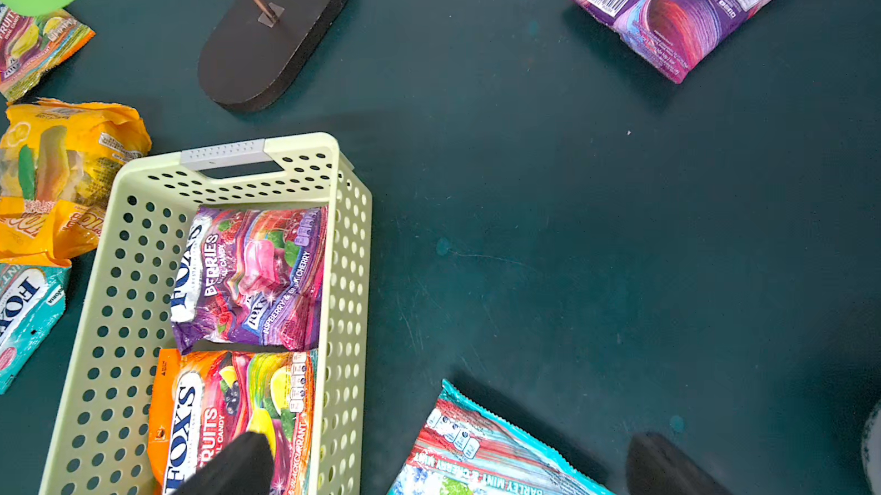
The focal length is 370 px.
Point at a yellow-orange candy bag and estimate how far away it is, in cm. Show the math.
Position in the image: (65, 148)
Opposite edges: (39, 265), (86, 103)
Apparent size = √((86 - 39)² + (265 - 103)²) = 169 px
Real size ≈ 16.7 cm
Distance = focal length × real size / apparent size = 370 × 16.7 / 169 = 36.6 cm
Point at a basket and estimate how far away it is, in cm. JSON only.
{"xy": [98, 483], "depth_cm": 28.7}
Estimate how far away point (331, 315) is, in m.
0.263
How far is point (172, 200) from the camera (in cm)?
35.5
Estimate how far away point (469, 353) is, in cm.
30.4
